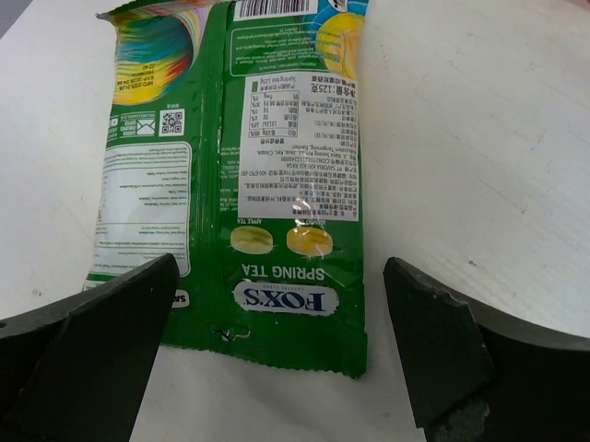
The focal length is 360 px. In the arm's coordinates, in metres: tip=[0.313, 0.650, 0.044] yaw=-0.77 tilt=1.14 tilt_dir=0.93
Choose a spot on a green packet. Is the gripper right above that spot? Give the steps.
Green packet: pixel (232, 169)
Spot straight below the gripper: (280, 266)
Gap right in the image ~ -0.015 m
Gap up in the image ~ 0.037 m
Image right, in the arm's axes = (cos(yaw), sin(yaw)) = (cos(-0.77), sin(-0.77)) = (0.718, -0.696)
Image up, in the arm's axes = (-sin(yaw), cos(yaw)) = (0.696, 0.718)
Move = gap right * image right + gap up * image up = -0.015 * (0.718, -0.696) + 0.037 * (0.696, 0.718) = (0.015, 0.037) m
New position = tip + move = (0.313, 0.650) + (0.015, 0.037) = (0.328, 0.687) m
Distance to move = sqrt(0.015**2 + 0.037**2) = 0.040 m
Lined up (within 0.02 m)? 0.040 >= 0.02, so no
